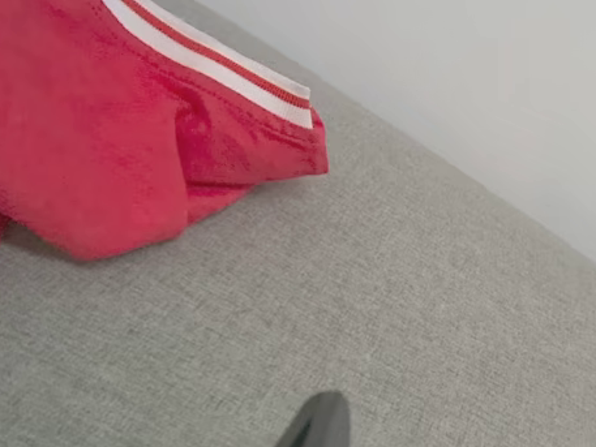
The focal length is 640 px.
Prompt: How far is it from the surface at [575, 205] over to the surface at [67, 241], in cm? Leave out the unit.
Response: 46.6

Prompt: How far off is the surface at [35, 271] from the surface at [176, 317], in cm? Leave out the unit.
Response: 4.6

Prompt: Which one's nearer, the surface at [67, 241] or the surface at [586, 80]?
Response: surface at [67, 241]

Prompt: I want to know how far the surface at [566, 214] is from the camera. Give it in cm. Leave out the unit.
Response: 57.1

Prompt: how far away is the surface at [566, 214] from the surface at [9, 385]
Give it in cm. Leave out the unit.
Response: 49.2

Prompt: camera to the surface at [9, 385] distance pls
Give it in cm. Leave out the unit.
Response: 21.0

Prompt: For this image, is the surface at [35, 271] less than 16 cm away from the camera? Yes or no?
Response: No.

